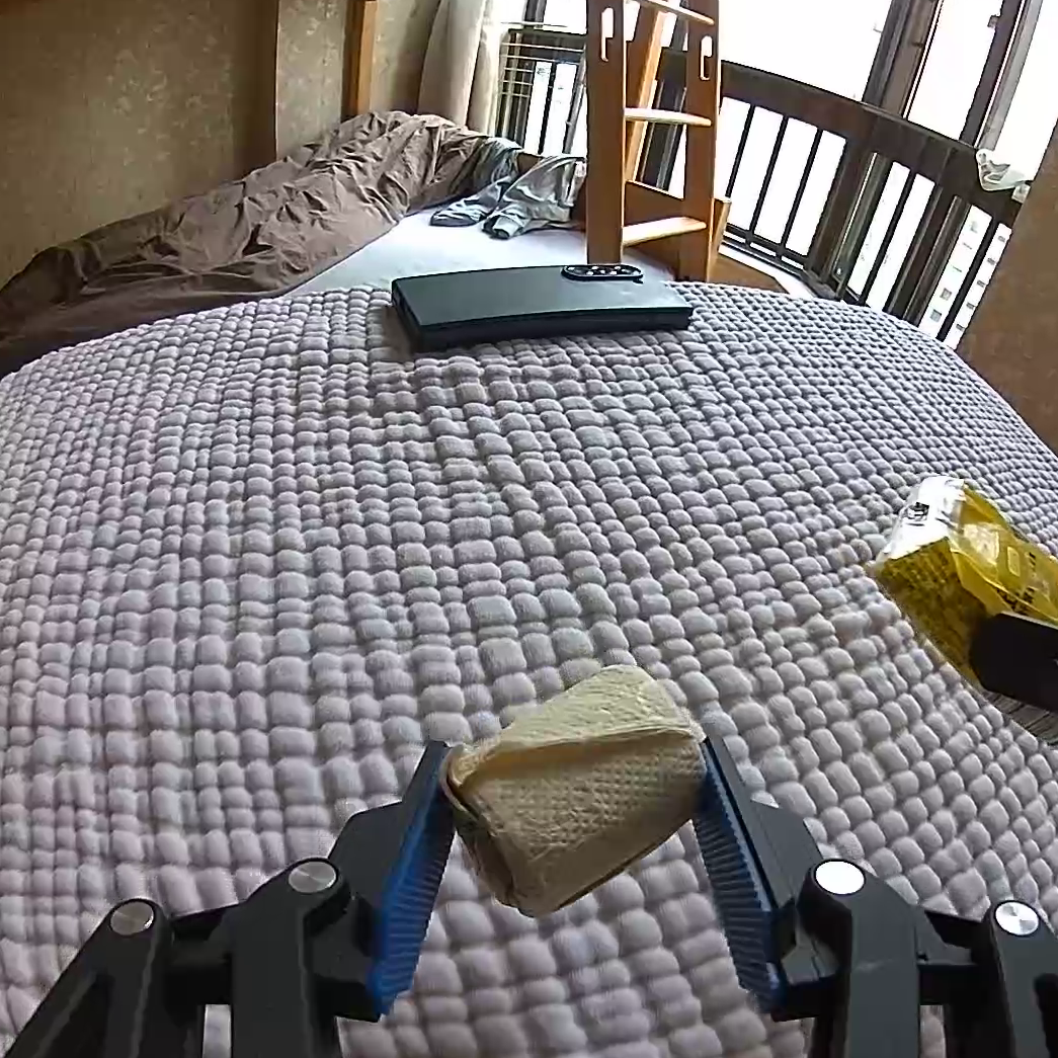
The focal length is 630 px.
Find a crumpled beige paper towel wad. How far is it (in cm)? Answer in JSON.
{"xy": [576, 798], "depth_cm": 9.7}
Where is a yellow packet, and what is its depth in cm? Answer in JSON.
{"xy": [970, 570], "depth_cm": 12.1}
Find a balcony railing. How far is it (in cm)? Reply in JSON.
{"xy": [880, 206], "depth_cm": 139.6}
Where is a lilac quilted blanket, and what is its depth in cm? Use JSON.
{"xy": [271, 559], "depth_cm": 19.2}
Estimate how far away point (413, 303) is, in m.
0.283
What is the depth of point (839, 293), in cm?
165.9
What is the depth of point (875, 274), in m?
1.493
